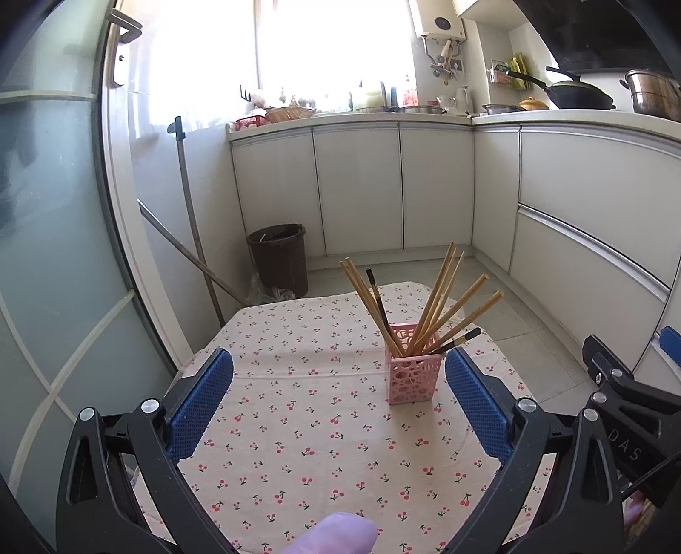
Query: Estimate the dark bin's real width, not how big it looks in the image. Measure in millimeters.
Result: 220 mm
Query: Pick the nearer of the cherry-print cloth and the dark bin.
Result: The cherry-print cloth
